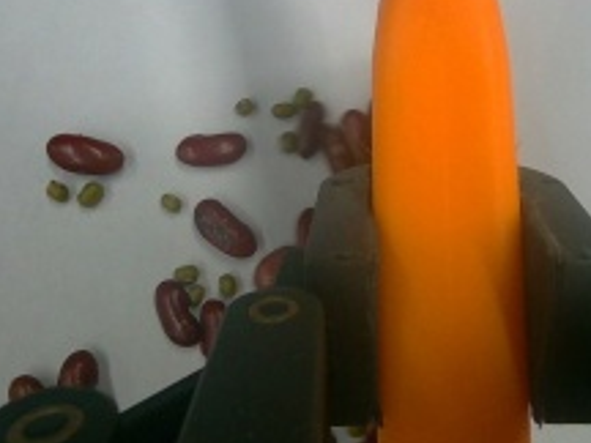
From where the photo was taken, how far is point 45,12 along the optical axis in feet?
0.501

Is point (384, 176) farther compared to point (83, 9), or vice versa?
point (83, 9)

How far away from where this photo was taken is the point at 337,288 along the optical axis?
7.5 centimetres

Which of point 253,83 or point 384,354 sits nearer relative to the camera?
point 384,354

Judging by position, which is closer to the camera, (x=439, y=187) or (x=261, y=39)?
(x=439, y=187)

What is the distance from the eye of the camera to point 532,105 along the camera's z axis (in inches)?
6.35

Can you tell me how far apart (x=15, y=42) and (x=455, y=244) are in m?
0.121

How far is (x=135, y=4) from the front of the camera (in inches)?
6.11

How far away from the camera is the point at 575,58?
165mm

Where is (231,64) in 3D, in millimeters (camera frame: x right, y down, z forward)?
(-16, -40, 155)

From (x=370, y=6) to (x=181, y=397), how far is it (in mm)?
123

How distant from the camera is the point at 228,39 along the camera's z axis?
0.511 feet

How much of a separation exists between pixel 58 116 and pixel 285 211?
0.057 m

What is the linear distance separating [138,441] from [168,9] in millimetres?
117

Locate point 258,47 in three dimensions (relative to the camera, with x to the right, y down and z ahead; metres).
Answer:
(-0.009, -0.045, 0.156)

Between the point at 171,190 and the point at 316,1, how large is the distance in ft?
0.206

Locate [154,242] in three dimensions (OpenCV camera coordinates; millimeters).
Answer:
(-32, 5, 147)

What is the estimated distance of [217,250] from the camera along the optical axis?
0.148 meters

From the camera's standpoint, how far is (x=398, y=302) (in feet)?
0.266

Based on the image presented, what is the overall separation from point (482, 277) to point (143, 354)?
9.1 centimetres

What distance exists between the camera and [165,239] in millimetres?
148
